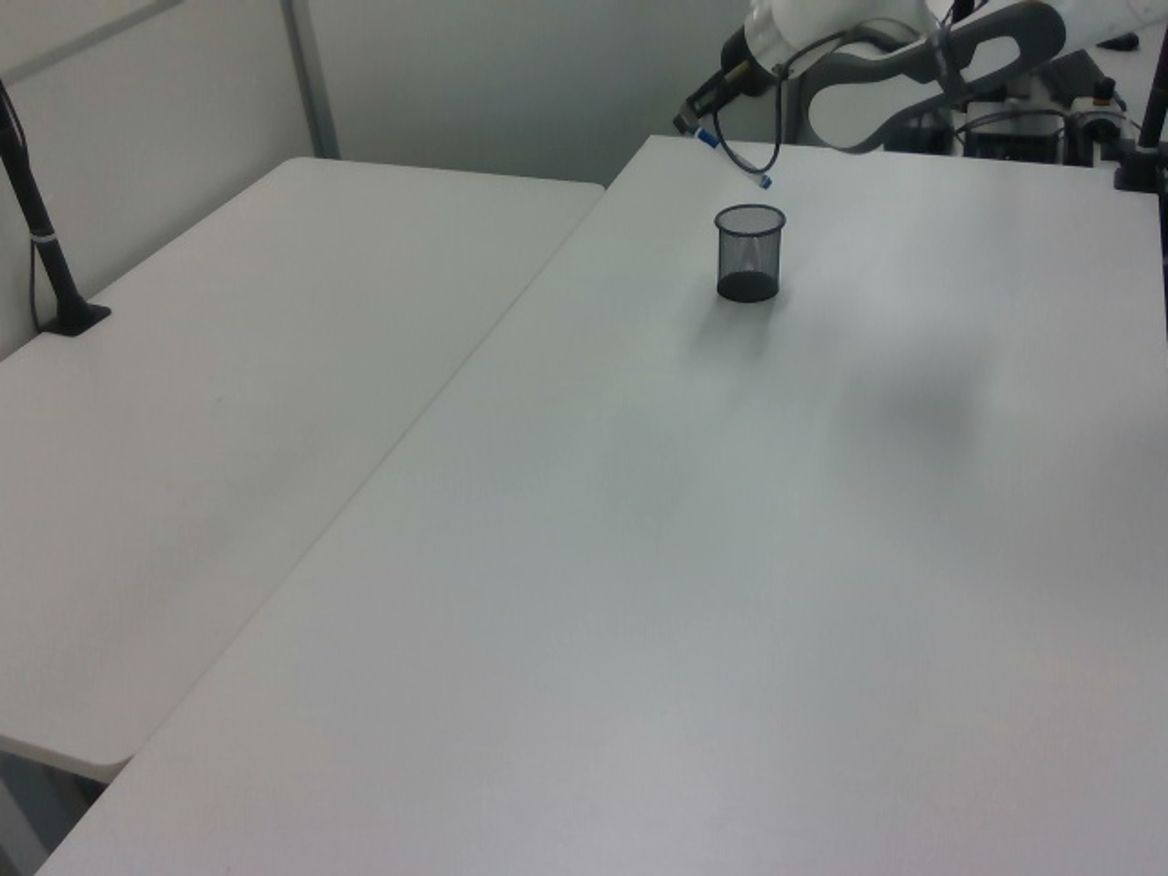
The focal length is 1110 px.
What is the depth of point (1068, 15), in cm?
95.2
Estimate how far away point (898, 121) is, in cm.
107.1
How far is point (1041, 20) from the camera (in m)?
0.953
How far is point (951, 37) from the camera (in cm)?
100.0
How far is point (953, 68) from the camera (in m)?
1.009
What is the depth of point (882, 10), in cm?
110.2
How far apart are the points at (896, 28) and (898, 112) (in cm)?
10.5
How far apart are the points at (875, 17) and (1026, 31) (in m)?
0.191
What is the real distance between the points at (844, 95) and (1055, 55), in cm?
18.9
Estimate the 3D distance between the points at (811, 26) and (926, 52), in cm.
16.1
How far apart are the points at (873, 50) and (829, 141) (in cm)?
9.3
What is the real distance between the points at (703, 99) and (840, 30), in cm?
18.9
